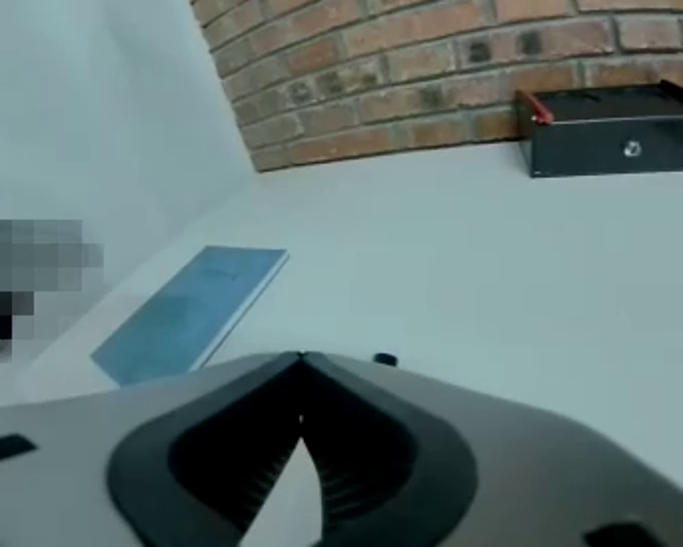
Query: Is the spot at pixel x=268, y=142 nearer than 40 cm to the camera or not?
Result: No
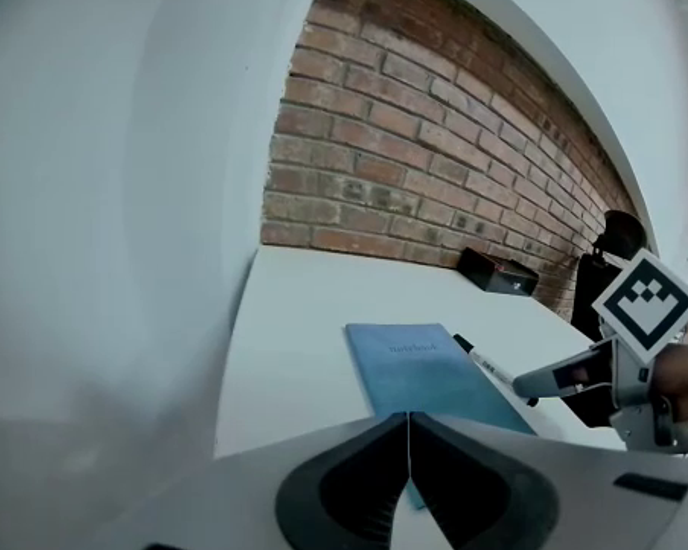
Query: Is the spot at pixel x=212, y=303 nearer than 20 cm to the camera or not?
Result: No
